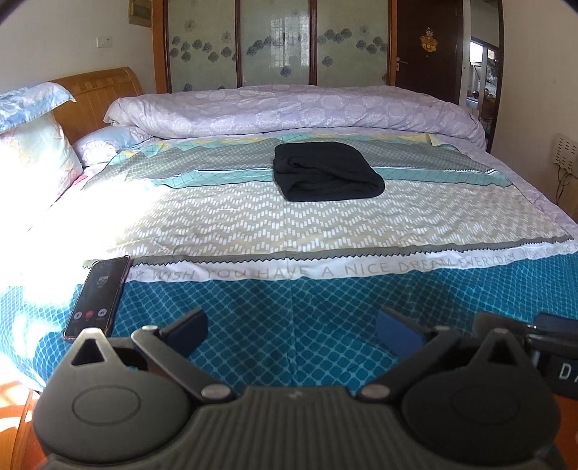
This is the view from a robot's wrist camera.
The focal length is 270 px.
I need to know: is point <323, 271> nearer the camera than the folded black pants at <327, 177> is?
yes
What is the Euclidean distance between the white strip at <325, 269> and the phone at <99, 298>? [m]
Just about 0.312 m.
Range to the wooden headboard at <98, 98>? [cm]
It's roughly 105.0 cm from the lens.
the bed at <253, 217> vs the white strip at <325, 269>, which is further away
the bed
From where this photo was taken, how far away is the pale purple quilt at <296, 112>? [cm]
105.0 cm, roughly.
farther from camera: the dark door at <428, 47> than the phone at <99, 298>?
yes
